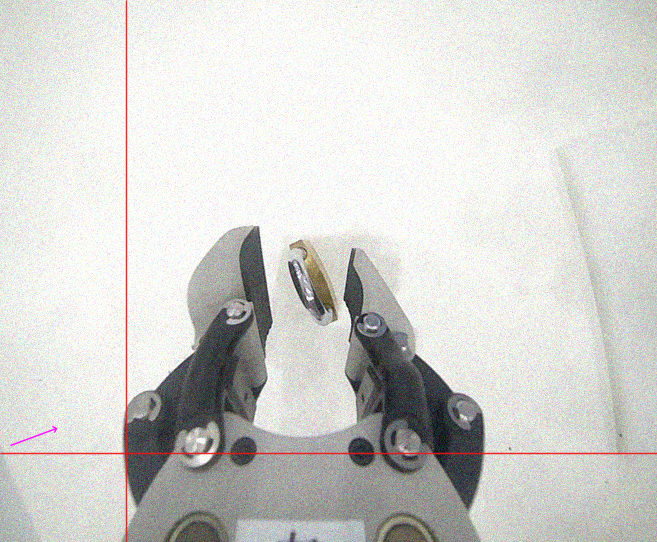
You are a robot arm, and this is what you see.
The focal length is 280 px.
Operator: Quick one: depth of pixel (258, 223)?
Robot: The camera depth at pixel (258, 223) is 176 mm.
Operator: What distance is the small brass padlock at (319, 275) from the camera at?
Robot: The camera is separated from the small brass padlock at (319, 275) by 142 mm.
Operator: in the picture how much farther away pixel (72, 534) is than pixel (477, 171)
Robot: Along the optical axis, pixel (72, 534) is offset behind pixel (477, 171) by 42 mm.
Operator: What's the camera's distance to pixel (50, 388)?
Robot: Pixel (50, 388) is at a depth of 195 mm.
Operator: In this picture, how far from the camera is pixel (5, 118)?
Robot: The estimated depth of pixel (5, 118) from the camera is 178 mm.
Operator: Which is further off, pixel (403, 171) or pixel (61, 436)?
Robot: Looking at pixel (403, 171) and pixel (61, 436), the one further back is pixel (61, 436).
